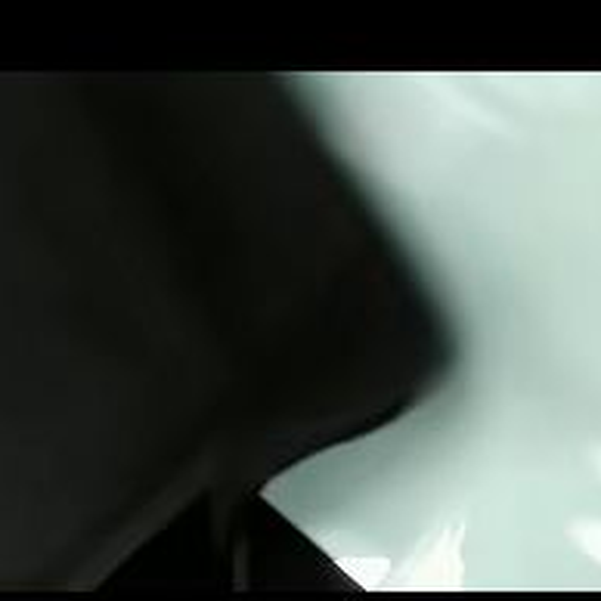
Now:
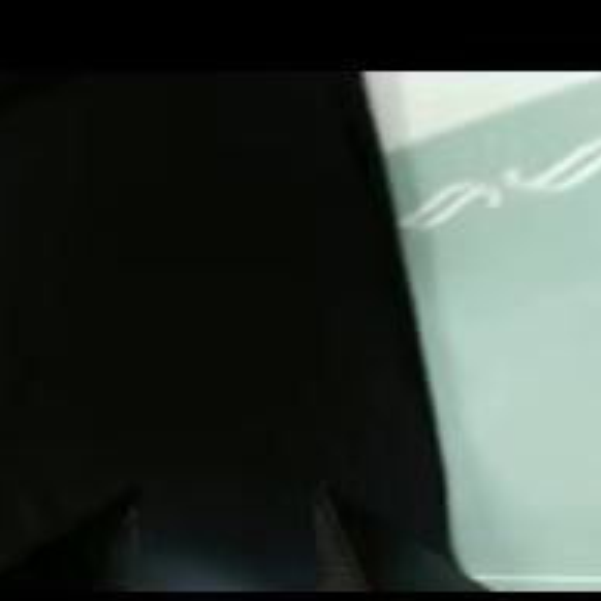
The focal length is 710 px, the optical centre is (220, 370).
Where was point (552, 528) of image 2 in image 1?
[494, 563]
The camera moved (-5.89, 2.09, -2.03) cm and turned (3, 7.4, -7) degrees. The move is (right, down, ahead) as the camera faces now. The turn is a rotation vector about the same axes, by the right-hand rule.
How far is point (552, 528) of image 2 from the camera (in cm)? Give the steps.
In image 1: (494, 563)
Lens distortion: small
Corrected for the turn = (494, 563) rotated by (-3, -7.4, 7) degrees = (370, 621)
Shift in x = 370 − 552 = -182 px
Pixels from centre = 370 − 220 = 150 px
Depth = (focal length × move right − pixels from centre × move ahead) / shift = (710 × (-5.89) − 150 × (-2.03)) / (-182) = (-4181.9 − (-304.5)) / (-182) = -3877.4 / (-182) = 21.3 cm
